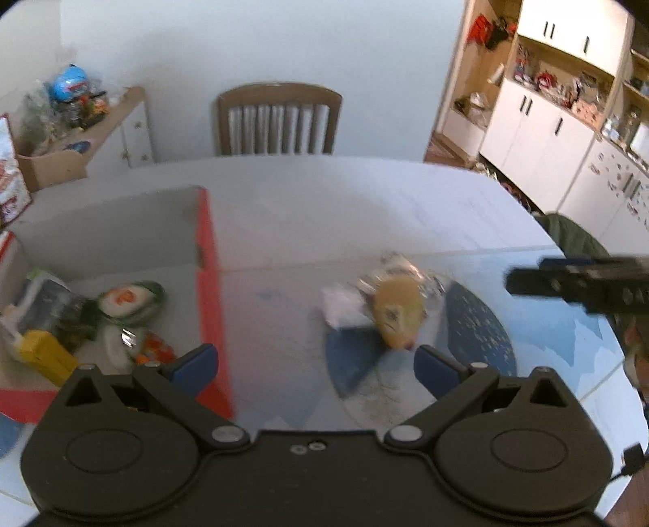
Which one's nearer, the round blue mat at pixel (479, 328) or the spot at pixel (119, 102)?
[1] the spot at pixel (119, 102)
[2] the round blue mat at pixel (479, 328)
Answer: 2
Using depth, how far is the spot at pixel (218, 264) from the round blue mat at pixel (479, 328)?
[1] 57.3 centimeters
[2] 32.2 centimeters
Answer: 2
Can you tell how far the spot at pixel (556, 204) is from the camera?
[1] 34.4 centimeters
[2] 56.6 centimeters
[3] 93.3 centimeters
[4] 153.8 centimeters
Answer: 4
